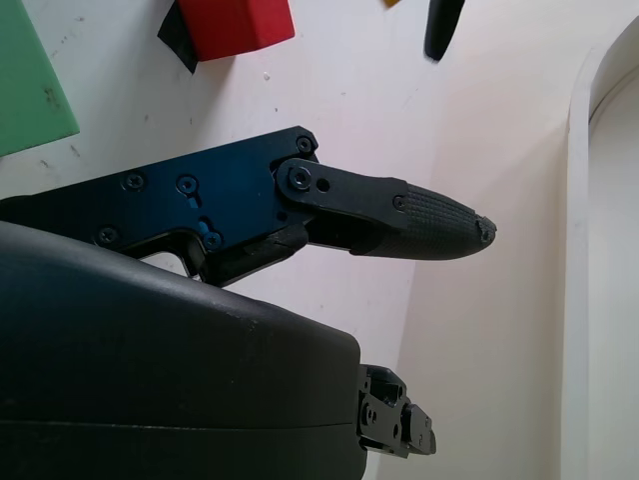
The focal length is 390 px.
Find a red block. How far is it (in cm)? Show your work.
Pixel: (225, 27)
Edges: (189, 30), (294, 30)
Apparent size = 294 - 189 = 105 px
True size ≈ 6.2 cm
Distance from the camera = focal length × true size / apparent size = 390 × 6.2 / 105 = 23.0 cm
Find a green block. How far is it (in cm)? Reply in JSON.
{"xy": [36, 115], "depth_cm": 12.6}
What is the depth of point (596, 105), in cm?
86.4
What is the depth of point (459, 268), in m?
0.726
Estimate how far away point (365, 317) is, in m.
0.507
